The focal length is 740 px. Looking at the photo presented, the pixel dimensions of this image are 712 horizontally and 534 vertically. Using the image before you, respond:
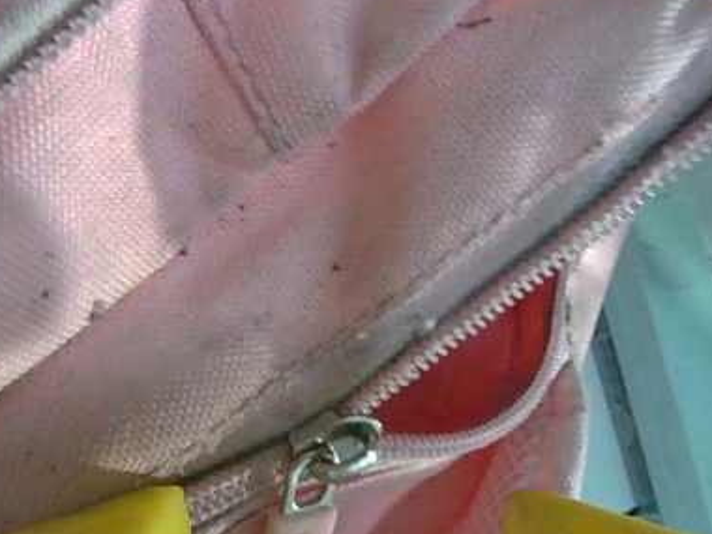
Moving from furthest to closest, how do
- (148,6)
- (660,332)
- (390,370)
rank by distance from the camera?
(660,332)
(390,370)
(148,6)

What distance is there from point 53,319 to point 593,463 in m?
0.316

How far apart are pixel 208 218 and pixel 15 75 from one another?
25mm

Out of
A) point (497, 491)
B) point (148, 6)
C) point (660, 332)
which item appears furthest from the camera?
point (660, 332)

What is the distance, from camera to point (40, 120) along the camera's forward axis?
0.068 m

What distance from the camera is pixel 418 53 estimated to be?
0.080 m

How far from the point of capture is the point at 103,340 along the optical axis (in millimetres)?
83

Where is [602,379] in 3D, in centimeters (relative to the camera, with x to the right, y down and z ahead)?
(12.0, 5.5, 36.6)

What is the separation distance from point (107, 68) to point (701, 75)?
0.213ft

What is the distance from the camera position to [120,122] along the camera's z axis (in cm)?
7.2

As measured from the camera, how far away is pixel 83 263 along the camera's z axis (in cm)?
7.6

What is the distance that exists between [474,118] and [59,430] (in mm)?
58

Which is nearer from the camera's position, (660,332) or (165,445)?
(165,445)

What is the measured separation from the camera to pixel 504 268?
9.2cm

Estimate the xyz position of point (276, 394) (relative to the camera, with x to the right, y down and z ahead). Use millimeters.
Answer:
(-10, 15, 89)

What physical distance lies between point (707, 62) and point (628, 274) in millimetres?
284

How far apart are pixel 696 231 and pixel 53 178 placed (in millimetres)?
382

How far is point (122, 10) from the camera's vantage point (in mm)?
68

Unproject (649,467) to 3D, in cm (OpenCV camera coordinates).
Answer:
(13.6, 9.3, 35.0)

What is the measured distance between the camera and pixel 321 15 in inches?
2.97

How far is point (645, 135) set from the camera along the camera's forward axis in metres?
0.087

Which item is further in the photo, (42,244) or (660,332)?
(660,332)

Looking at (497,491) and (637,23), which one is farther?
(497,491)
